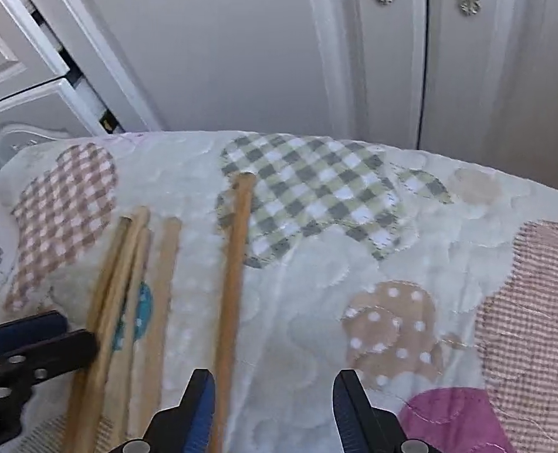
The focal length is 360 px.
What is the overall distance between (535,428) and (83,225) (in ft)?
0.929

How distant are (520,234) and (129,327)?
0.680 feet

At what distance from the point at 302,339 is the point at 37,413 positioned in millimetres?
161

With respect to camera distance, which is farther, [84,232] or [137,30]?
[137,30]

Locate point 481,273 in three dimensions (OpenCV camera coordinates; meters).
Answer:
(0.095, 0.019, 0.150)

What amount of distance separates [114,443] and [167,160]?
0.575 feet

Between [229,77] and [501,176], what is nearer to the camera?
[501,176]

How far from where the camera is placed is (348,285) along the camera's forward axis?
6.36 inches

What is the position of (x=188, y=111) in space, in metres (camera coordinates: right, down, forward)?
(-0.122, -0.162, 0.473)

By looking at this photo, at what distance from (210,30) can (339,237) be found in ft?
0.963

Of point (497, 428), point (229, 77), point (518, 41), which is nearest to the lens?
point (497, 428)

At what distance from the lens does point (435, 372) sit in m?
0.133

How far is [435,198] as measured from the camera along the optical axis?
175mm

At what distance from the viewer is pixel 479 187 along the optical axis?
174 mm

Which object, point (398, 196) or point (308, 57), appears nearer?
point (398, 196)

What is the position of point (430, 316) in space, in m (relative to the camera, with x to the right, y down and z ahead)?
(0.067, 0.037, 0.146)

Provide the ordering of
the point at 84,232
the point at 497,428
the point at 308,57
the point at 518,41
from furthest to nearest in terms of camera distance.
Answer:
the point at 308,57, the point at 518,41, the point at 84,232, the point at 497,428

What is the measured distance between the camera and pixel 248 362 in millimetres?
152

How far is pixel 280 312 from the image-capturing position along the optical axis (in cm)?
16.1

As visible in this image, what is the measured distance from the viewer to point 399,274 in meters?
0.159

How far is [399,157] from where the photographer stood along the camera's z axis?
0.633ft

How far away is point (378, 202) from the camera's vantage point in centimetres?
18.0

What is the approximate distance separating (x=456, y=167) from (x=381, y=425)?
0.495 ft
